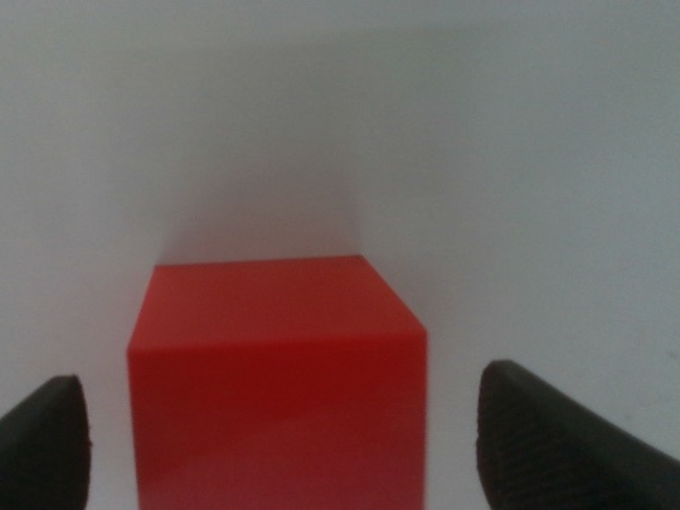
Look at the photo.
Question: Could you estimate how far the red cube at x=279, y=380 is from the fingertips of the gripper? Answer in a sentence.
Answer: Measured at the fingertips, my distance to the red cube at x=279, y=380 is 1.7 cm.

